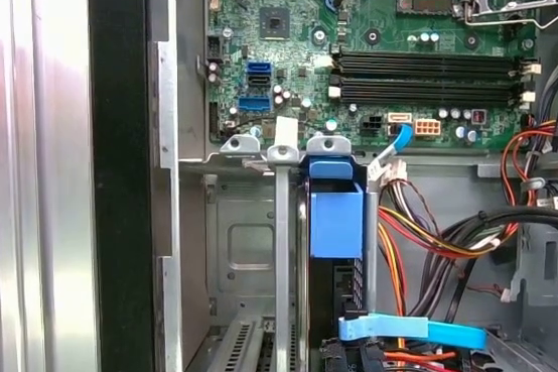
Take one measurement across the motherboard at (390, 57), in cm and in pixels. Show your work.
True span ≈ 23.7 cm
Edges: (208, 55), (533, 60)
Span in pixels = √((533 - 208)² + (60 - 55)²) = 325 px
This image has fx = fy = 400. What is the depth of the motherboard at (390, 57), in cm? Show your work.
Distance = focal length × true span / span in pixels = 400 × 23.7 / 325 = 29.2 cm
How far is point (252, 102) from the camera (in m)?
0.29
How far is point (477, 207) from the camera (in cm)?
31.9
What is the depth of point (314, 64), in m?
0.29
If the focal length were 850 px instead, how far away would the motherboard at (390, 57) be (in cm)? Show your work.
Distance = focal length × true span / span in pixels = 850 × 23.7 / 325 = 62.0 cm
